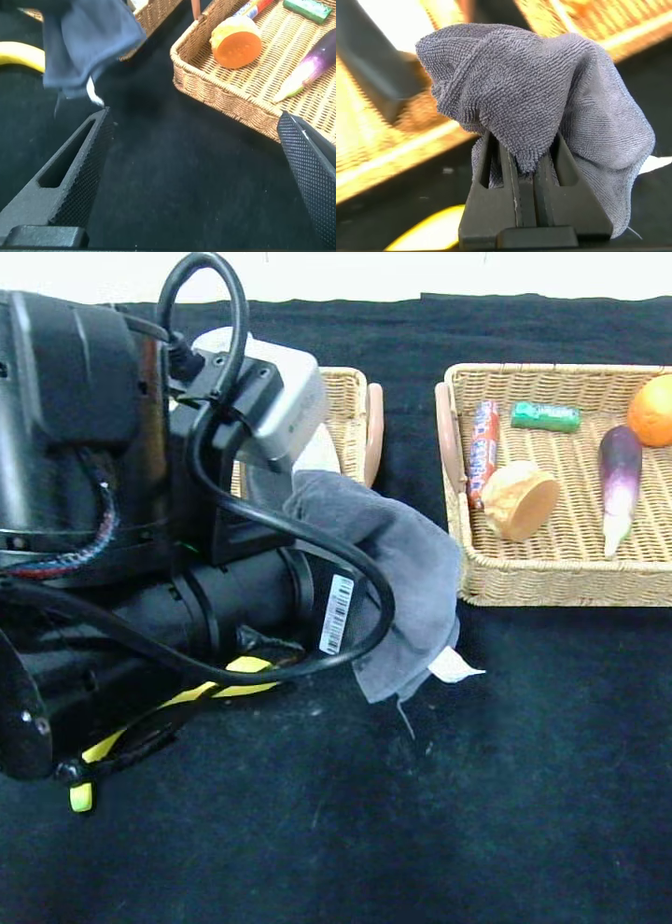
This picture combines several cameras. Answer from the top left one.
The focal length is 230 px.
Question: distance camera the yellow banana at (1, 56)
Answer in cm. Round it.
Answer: 41 centimetres

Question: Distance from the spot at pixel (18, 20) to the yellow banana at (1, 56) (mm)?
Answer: 131 millimetres

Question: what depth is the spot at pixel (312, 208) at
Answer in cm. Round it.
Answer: 9 centimetres

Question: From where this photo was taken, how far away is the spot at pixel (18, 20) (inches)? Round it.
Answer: 19 inches

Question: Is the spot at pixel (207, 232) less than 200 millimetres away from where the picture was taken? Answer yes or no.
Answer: No

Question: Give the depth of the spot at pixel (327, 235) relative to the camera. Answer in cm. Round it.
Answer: 8 centimetres

